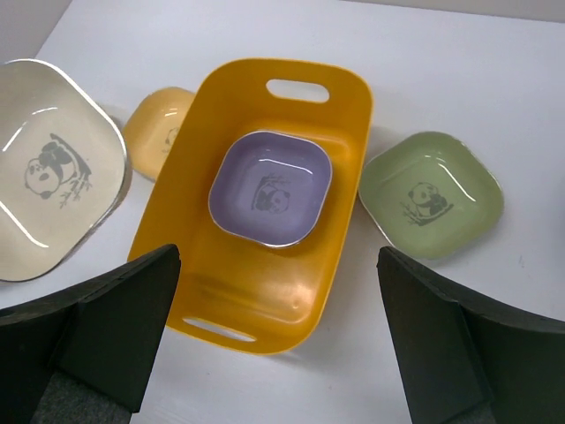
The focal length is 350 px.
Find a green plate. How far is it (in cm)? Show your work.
Pixel: (430, 196)
Edge pixels: (380, 228), (479, 162)
Span in the image = √((479 - 380)² + (228 - 162)²) = 119 px
True span ≈ 14.0 cm
Distance from the camera = focal length · true span / span in the image = 350 · 14.0 / 119 = 41.2 cm
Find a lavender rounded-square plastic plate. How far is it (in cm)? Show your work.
Pixel: (274, 178)
Edge pixels: (252, 239), (288, 135)
Span in the image = √((288 - 252)² + (239 - 135)²) = 110 px
True span ≈ 14.0 cm
Distance from the camera = focal length · true span / span in the image = 350 · 14.0 / 110 = 44.5 cm
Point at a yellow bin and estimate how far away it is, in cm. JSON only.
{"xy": [252, 298], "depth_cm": 42.8}
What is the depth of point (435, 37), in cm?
51.3
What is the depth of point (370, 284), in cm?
41.2
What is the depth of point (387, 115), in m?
0.483
